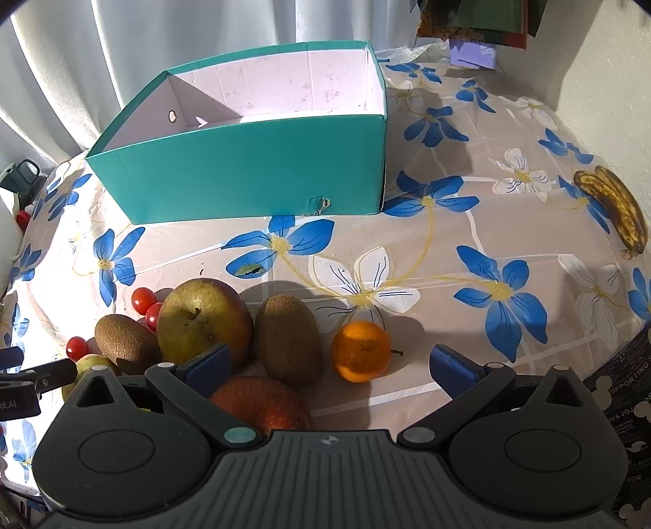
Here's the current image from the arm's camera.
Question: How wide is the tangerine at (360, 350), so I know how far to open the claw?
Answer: 40 mm

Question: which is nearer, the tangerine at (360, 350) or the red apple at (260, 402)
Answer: The red apple

